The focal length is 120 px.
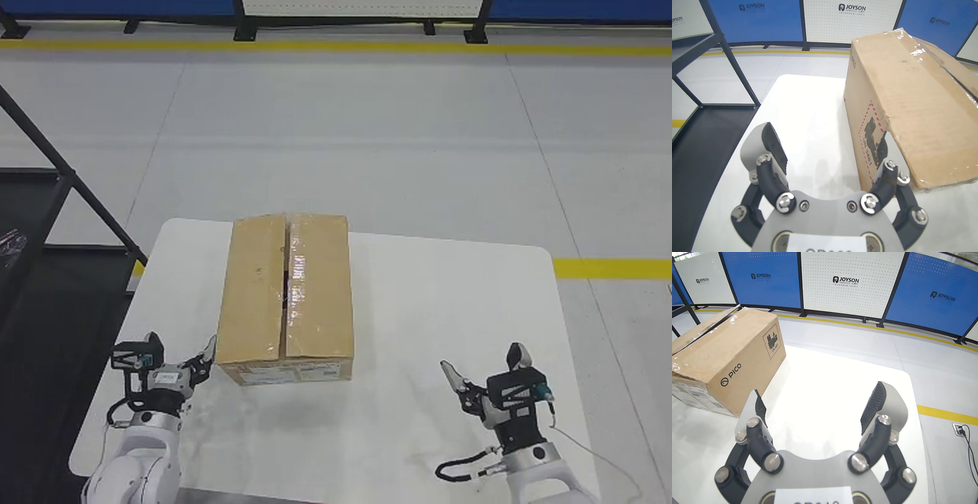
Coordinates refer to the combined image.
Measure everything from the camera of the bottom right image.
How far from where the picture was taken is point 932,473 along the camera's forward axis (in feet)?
2.625

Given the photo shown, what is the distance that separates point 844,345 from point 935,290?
1.678 metres

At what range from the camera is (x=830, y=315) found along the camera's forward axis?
2287 millimetres

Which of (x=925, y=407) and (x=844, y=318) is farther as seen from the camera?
(x=844, y=318)

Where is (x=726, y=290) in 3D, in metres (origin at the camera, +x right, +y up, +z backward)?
(-1.961, 1.744, -2.102)

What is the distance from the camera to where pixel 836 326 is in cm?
206.1

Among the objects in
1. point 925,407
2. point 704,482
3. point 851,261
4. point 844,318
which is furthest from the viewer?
point 844,318

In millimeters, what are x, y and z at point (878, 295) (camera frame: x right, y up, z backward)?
(889, 1346, -1911)

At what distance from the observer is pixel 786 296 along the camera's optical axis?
6.958 ft

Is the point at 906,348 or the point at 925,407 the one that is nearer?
the point at 925,407

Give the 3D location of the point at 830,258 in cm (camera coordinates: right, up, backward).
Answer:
(7.9, 177.8, -166.1)

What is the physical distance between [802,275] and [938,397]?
2.553m

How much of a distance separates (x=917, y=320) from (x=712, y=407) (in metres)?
2.803

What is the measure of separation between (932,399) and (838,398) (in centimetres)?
134.7

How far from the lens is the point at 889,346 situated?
68.68 inches

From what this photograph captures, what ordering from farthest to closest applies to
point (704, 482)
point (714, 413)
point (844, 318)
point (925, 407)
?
point (844, 318) → point (925, 407) → point (714, 413) → point (704, 482)

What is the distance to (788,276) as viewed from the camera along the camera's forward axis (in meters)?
1.889

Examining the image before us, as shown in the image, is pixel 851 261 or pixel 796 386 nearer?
pixel 796 386

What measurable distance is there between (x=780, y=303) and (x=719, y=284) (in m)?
1.242

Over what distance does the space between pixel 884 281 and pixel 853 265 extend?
53.1 centimetres

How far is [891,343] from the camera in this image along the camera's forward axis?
1800mm

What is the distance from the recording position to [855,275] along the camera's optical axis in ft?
5.807

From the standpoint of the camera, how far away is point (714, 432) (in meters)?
0.280
